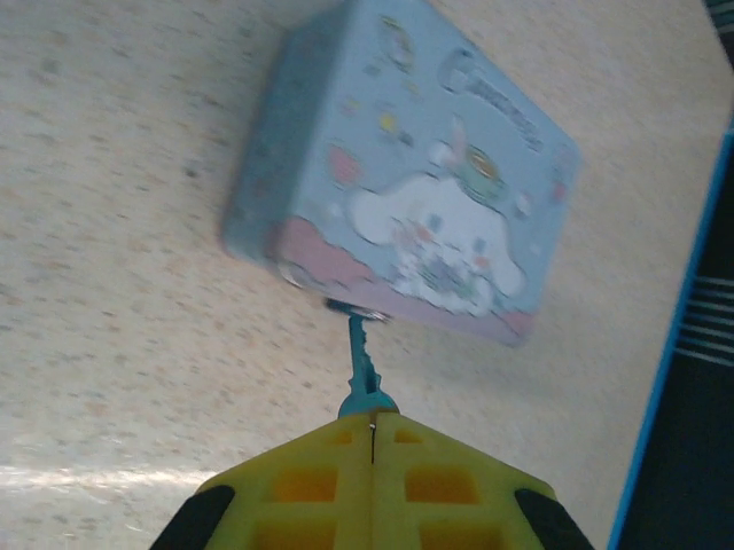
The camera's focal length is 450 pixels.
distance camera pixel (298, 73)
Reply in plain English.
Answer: The photo places pixel (298, 73) at a depth of 195mm.
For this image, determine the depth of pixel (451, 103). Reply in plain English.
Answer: The distance from the camera to pixel (451, 103) is 200mm.
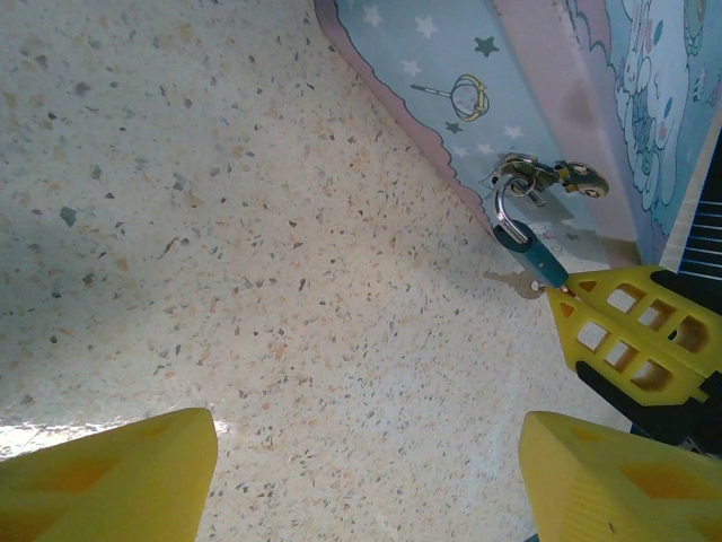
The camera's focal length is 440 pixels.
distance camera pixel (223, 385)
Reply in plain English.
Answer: The photo places pixel (223, 385) at a depth of 140mm.
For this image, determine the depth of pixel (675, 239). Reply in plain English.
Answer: The distance from the camera to pixel (675, 239) is 565mm.
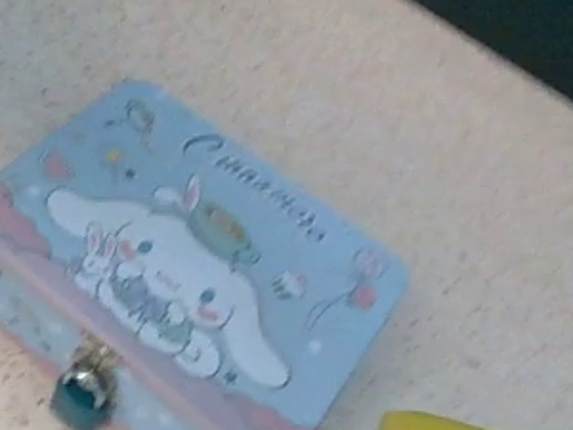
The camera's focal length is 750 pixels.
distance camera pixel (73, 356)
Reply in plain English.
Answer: The photo places pixel (73, 356) at a depth of 322mm.
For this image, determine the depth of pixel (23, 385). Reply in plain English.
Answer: The distance from the camera to pixel (23, 385) is 345mm.
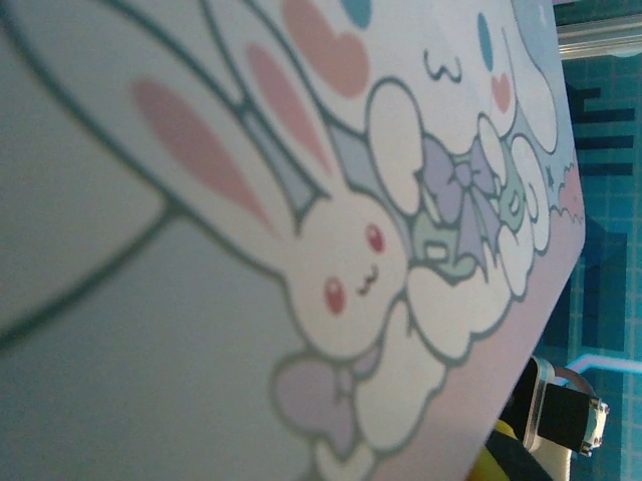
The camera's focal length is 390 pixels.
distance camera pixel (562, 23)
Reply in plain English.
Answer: The photo places pixel (562, 23) at a depth of 611mm.
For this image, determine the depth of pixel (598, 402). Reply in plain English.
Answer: The distance from the camera to pixel (598, 402) is 155mm.
